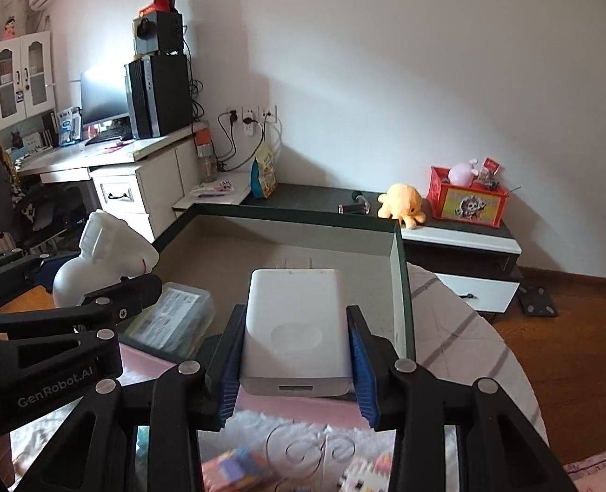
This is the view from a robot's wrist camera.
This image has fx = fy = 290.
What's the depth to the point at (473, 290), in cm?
I'd say 99.7cm.
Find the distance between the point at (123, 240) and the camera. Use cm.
17.0cm or so.
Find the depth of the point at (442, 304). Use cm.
28.5cm or so.
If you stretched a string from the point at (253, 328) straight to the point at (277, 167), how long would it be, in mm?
I get 1297mm.
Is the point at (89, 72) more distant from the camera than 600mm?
yes
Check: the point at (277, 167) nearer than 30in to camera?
no
